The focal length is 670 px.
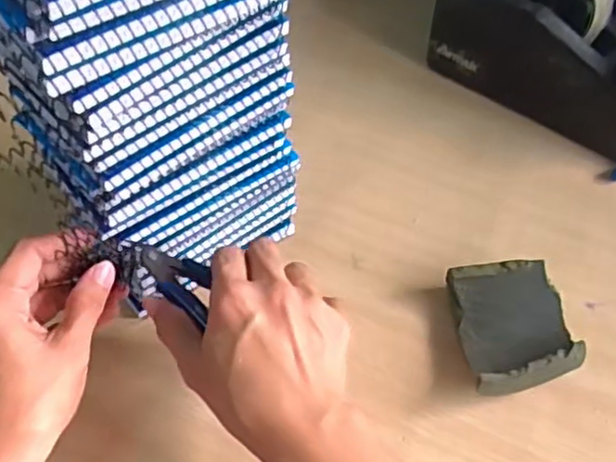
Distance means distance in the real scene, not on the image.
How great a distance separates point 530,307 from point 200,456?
9.56 inches

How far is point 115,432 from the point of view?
1.425 feet

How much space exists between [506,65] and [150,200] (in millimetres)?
358

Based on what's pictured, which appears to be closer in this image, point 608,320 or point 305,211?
point 608,320

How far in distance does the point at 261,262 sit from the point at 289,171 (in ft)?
0.395

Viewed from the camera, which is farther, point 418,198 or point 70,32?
point 418,198

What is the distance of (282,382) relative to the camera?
0.337m

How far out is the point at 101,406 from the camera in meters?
0.445

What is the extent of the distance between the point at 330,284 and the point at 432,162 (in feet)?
0.525

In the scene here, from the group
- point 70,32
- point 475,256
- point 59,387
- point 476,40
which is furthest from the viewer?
point 476,40

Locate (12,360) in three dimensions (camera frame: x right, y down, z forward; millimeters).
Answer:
(-151, 67, 345)

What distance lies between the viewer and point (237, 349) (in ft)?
1.121

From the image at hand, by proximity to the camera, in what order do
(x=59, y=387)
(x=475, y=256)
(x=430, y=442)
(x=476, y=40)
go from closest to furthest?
(x=59, y=387) → (x=430, y=442) → (x=475, y=256) → (x=476, y=40)

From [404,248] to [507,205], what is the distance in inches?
3.98

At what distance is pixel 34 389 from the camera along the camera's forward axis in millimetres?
348

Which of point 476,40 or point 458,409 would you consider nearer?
point 458,409

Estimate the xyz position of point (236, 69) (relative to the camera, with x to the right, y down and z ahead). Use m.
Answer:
(-0.040, -0.090, 0.382)

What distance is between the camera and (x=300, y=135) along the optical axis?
58.9 centimetres

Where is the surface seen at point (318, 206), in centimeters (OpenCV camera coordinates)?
(0.9, -1.9, 54.5)

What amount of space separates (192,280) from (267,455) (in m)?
0.130

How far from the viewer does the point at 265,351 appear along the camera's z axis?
341 millimetres

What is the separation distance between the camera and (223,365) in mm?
342

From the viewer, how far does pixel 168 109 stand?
0.363 m
